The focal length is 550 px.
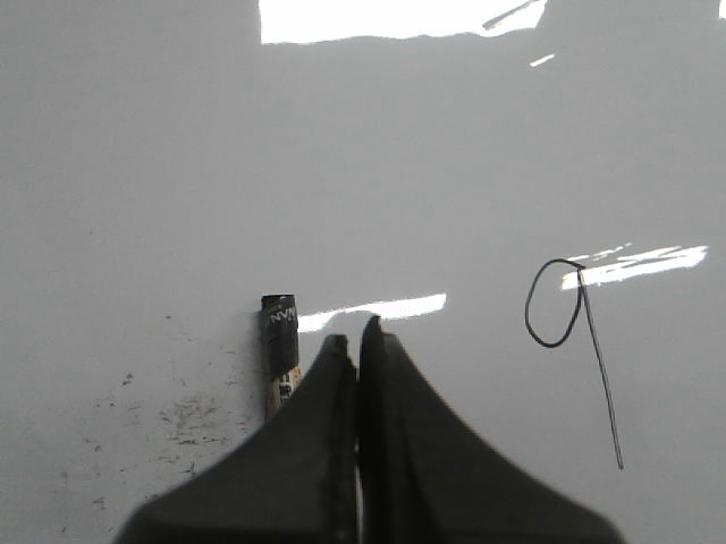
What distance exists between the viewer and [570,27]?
0.442 meters

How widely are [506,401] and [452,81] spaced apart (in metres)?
0.233

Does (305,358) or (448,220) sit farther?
(448,220)

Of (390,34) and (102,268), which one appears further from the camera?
(390,34)

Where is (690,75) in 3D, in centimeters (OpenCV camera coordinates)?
(26.4, -13.9, 45.3)

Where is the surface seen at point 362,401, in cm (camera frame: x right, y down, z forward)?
(0.0, 3.3, 11.7)

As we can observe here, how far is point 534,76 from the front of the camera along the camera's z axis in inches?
16.87

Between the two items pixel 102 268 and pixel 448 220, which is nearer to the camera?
pixel 102 268

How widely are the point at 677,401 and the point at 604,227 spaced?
0.135m

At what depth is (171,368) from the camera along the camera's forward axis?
33.4 cm

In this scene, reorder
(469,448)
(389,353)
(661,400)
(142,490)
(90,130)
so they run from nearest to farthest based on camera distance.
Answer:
(469,448) < (389,353) < (142,490) < (90,130) < (661,400)

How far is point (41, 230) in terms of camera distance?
1.096ft

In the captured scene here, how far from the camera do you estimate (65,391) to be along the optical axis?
1.049ft

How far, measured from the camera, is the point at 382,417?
0.300 feet

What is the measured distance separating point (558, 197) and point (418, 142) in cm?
11.3

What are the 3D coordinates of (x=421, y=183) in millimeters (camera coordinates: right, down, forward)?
(41, -45, 393)

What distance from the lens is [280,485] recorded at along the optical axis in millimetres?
64

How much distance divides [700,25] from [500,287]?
29.0 centimetres

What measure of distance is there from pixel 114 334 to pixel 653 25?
46.6cm

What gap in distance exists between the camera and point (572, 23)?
0.443 m

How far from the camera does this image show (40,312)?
1.066 ft

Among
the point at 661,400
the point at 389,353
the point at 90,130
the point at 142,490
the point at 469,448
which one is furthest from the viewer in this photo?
the point at 661,400

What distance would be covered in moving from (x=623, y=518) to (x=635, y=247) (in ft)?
0.621
